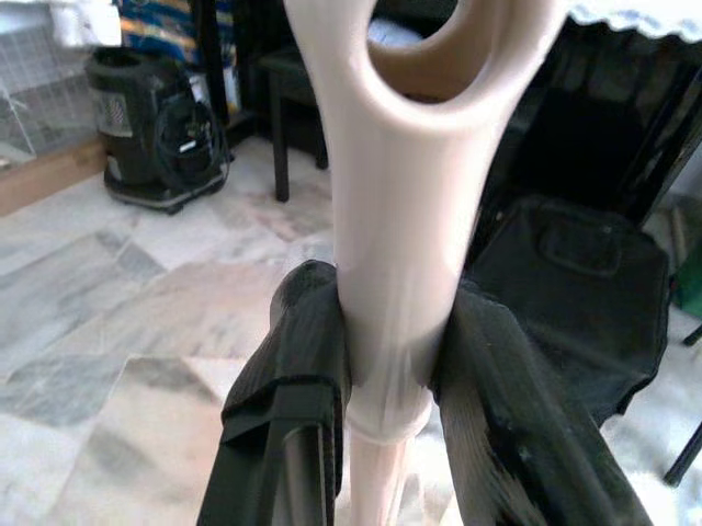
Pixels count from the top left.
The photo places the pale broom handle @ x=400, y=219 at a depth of 62mm.
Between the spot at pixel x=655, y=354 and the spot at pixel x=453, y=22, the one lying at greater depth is the spot at pixel x=655, y=354.
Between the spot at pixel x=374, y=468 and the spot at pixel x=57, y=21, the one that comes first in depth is the spot at pixel x=374, y=468.
